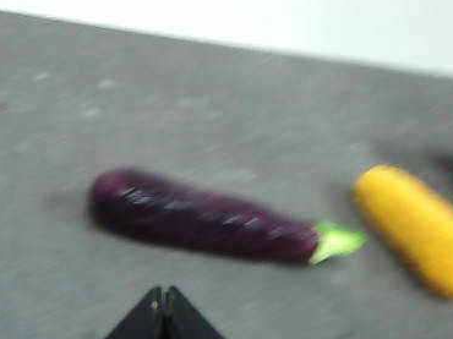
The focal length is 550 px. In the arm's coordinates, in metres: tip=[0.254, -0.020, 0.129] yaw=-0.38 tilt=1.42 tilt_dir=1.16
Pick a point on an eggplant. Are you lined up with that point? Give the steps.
Eggplant: at (200, 217)
Going straight down, the gripper lands: below the image
Gap right in the image ≈ 0.041 m
Gap up in the image ≈ 0.189 m
Image right, in the arm's axes = (cos(yaw), sin(yaw)) = (cos(-0.38), sin(-0.38)) = (0.929, -0.371)
Image up, in the arm's axes = (-sin(yaw), cos(yaw)) = (0.371, 0.929)
Move = gap right × image right + gap up × image up = 0.041 × (0.929, -0.371) + 0.189 × (0.371, 0.929) = (0.108, 0.160) m
New position = tip + move = (0.254, -0.020) + (0.108, 0.160) = (0.362, 0.140) m
Distance to move = √(0.108² + 0.160²) = 0.193 m
Lined up (within 0.02 m)? 0.193 ≥ 0.02, so no
